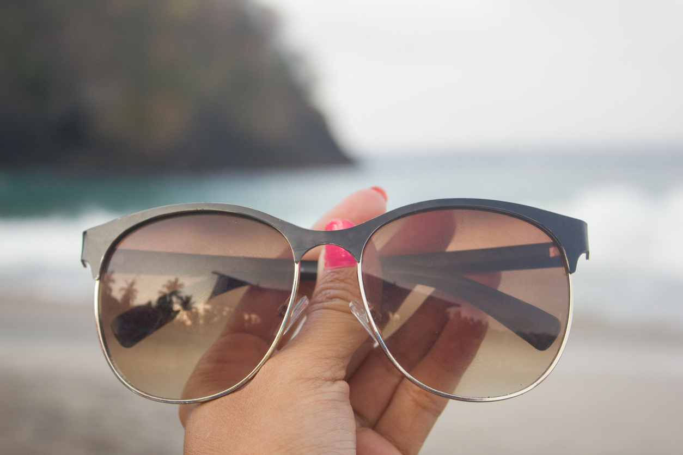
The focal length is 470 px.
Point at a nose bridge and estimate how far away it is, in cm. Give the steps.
Pixel: (328, 238)
Edges: (290, 242), (364, 240)
Span in pixels = sqrt((364 - 290)^2 + (242 - 240)^2) = 74 px
True span ≈ 2.1 cm
Distance = focal length * true span / span in pixels = 470 * 2.1 / 74 = 13.3 cm
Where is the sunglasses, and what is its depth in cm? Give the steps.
Pixel: (409, 288)
Edges: (98, 298), (569, 291)
Span in pixels = sqrt((569 - 98)^2 + (298 - 291)^2) = 471 px
True span ≈ 13.4 cm
Distance = focal length * true span / span in pixels = 470 * 13.4 / 471 = 13.4 cm
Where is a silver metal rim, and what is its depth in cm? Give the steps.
Pixel: (467, 398)
Edges: (373, 330), (567, 334)
Span in pixels = sqrt((567 - 373)^2 + (334 - 330)^2) = 194 px
True span ≈ 5.5 cm
Distance = focal length * true span / span in pixels = 470 * 5.5 / 194 = 13.3 cm
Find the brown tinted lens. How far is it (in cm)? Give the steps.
Pixel: (468, 299)
Edges: (365, 248), (560, 344)
Span in pixels = sqrt((560 - 365)^2 + (344 - 248)^2) = 217 px
True span ≈ 6.2 cm
Distance = focal length * true span / span in pixels = 470 * 6.2 / 217 = 13.4 cm
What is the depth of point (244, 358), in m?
0.13
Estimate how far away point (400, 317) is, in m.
0.13
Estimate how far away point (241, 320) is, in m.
0.13
